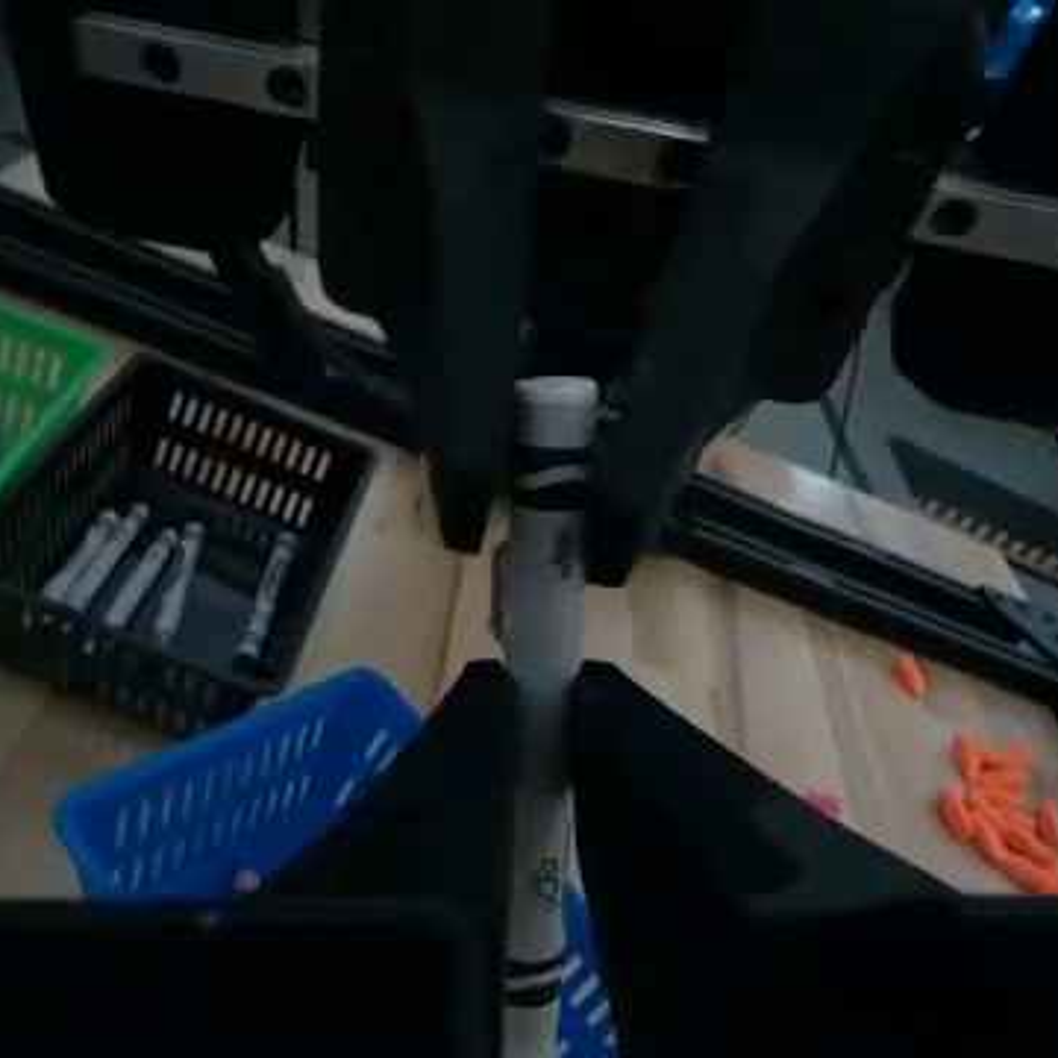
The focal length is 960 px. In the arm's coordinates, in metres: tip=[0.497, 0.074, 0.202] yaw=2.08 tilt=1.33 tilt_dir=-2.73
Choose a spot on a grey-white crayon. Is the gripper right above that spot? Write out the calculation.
Grey-white crayon: pixel (539, 559)
Going straight down, the gripper lands at: (545, 697)
Gap right in the image: about -0.010 m
Gap up in the image: about -0.001 m
Image right, in the arm's axes = (cos(yaw), sin(yaw)) = (cos(2.08), sin(2.08)) = (-0.487, 0.873)
Image up, in the arm's axes = (-sin(yaw), cos(yaw)) = (-0.873, -0.487)
Move = gap right * image right + gap up * image up = -0.010 * (-0.487, 0.873) + (-0.001) * (-0.873, -0.487) = (0.006, -0.008) m
New position = tip + move = (0.497, 0.074) + (0.006, -0.008) = (0.503, 0.066) m
Distance to move = sqrt(0.006^2 + (-0.008)^2) = 0.010 m
Lined up (within 0.02 m)? 0.010 < 0.02, so yes
